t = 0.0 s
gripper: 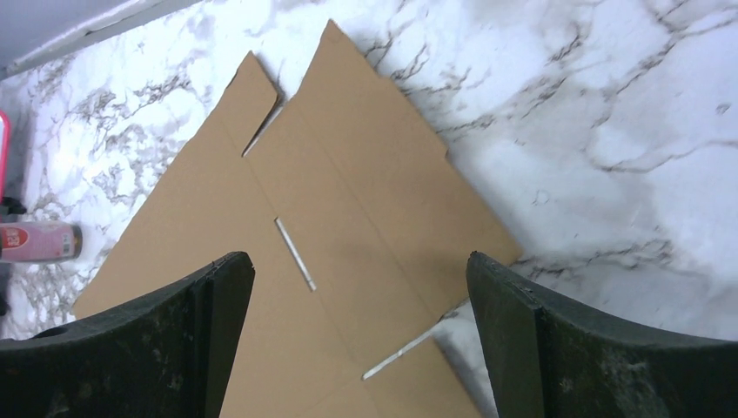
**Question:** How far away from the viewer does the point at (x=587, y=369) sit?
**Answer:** Roughly 2.6 inches

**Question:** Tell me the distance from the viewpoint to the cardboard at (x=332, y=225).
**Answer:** Roughly 9.6 inches

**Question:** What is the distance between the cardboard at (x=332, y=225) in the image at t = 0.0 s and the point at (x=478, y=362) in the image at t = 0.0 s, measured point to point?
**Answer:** Roughly 4.6 inches

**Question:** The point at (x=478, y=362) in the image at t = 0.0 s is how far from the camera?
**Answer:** Roughly 7.4 inches

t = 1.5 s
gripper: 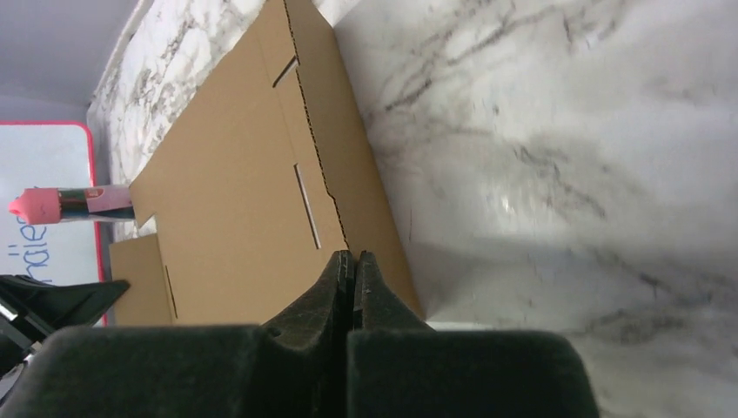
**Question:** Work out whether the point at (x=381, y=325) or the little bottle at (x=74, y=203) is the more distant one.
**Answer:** The little bottle at (x=74, y=203)

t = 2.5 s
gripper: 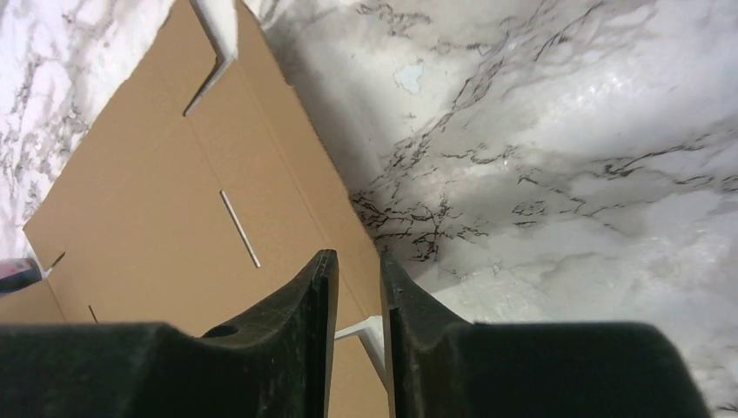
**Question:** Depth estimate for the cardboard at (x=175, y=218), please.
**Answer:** Roughly 11.6 inches

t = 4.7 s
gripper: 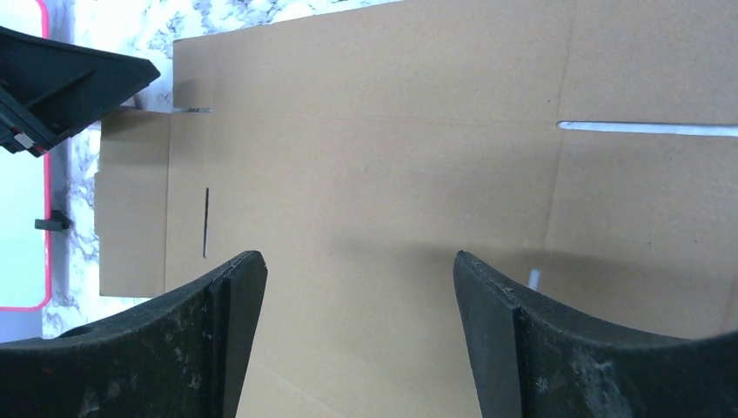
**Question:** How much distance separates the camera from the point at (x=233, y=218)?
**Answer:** Roughly 11.6 inches

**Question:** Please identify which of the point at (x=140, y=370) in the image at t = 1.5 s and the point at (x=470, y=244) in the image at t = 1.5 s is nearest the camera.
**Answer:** The point at (x=140, y=370) in the image at t = 1.5 s

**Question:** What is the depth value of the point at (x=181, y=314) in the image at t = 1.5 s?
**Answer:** Roughly 16.4 inches

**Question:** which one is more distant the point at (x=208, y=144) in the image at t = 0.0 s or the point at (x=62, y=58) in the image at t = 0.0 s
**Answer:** The point at (x=62, y=58) in the image at t = 0.0 s

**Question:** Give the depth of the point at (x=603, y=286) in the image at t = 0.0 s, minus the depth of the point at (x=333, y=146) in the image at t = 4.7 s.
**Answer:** -2.7 inches

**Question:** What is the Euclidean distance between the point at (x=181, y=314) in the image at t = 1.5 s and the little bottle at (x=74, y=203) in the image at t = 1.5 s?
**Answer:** Roughly 7.4 inches

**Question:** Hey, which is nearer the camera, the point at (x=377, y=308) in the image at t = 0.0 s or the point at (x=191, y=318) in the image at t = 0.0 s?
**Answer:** The point at (x=191, y=318) in the image at t = 0.0 s

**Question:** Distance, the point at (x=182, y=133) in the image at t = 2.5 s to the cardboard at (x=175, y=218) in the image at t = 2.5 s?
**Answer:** Roughly 2.6 inches

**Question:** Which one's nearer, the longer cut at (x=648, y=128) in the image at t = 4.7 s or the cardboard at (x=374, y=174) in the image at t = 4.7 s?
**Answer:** The longer cut

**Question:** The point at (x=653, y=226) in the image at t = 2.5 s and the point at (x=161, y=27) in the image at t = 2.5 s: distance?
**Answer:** Roughly 12.5 inches

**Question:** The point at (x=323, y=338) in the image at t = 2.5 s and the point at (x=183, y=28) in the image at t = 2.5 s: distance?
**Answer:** Roughly 9.5 inches

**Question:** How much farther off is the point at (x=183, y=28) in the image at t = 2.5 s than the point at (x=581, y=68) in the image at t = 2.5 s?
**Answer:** Roughly 4.2 inches

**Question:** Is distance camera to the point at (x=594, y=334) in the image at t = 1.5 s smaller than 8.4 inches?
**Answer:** Yes

